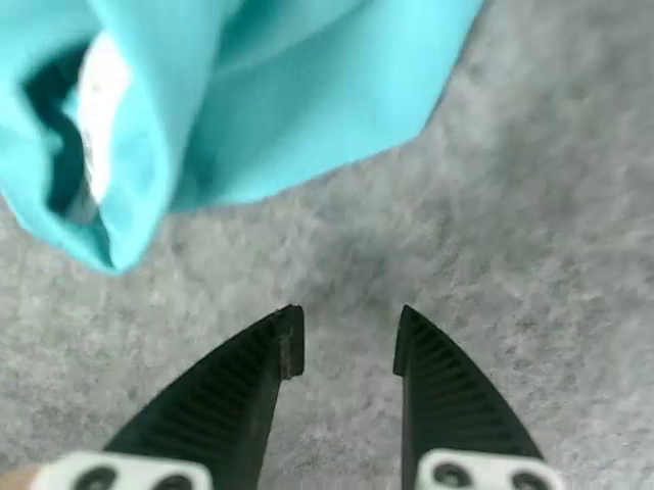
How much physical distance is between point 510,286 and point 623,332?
0.040 m

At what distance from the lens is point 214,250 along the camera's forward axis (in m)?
0.122

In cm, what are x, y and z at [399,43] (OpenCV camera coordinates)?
(1.4, -4.7, 10.6)

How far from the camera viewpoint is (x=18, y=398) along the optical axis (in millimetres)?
133

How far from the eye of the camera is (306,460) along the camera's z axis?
0.147 metres

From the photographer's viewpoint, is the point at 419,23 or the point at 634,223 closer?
the point at 419,23

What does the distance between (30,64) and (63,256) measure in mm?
47

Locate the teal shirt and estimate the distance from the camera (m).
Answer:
(255, 91), 0.108 m

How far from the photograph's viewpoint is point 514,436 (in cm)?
8.3

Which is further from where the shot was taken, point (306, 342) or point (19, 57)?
point (306, 342)

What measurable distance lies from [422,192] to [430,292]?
2.9 cm

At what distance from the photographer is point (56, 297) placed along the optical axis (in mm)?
124

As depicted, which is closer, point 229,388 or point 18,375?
point 229,388

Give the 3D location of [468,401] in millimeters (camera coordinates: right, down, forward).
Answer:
(26, 31, 92)

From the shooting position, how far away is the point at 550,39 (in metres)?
0.108

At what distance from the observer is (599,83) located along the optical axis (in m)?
0.113

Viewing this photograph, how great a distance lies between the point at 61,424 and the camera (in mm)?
137

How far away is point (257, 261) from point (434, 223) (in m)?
0.049
